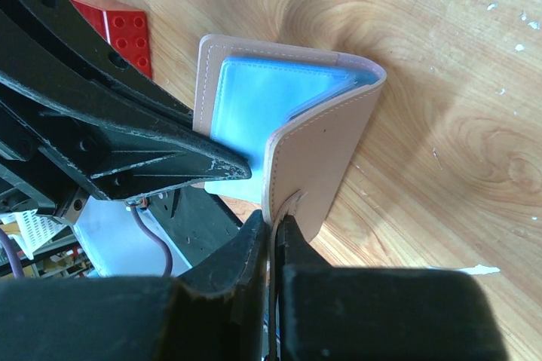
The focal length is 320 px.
Distance, please: fingertips to the red brick at pixel (124,30). Give it in mm. No need to be exact.
225 mm

